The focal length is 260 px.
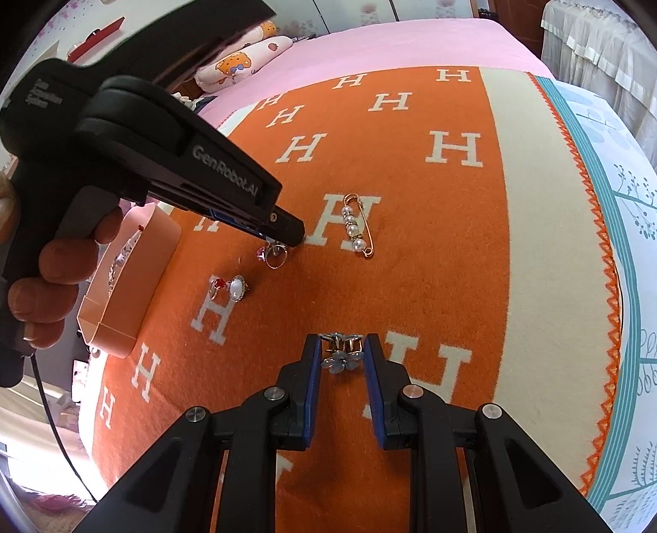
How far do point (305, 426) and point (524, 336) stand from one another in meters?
0.11

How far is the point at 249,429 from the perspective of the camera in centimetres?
5.9

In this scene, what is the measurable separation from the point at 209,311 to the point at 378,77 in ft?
1.15

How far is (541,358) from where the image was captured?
0.09 m

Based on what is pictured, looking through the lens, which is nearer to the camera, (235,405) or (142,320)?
(235,405)

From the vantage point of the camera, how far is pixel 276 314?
156mm

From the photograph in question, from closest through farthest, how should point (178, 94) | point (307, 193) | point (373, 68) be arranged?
point (307, 193) < point (373, 68) < point (178, 94)

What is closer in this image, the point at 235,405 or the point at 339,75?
the point at 235,405

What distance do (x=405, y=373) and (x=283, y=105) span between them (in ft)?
1.30

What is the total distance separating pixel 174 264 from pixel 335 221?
17.6 centimetres

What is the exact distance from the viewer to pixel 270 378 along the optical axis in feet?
0.45

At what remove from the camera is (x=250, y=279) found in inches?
7.04

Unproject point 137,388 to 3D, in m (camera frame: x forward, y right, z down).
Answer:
(0.178, -0.185, 0.112)

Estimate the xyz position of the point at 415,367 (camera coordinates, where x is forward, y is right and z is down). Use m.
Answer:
(0.111, 0.041, 0.048)

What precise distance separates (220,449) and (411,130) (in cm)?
24.8

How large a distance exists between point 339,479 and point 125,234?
379 millimetres

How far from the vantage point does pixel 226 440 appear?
63 millimetres

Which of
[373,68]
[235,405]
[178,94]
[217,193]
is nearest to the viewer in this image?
[217,193]

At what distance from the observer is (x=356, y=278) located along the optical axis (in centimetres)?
14.7

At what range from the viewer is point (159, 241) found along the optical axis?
230mm

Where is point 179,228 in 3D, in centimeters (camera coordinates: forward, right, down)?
(25.7, -16.9, -4.5)

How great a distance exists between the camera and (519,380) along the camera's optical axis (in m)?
0.09

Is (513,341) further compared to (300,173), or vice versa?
(300,173)
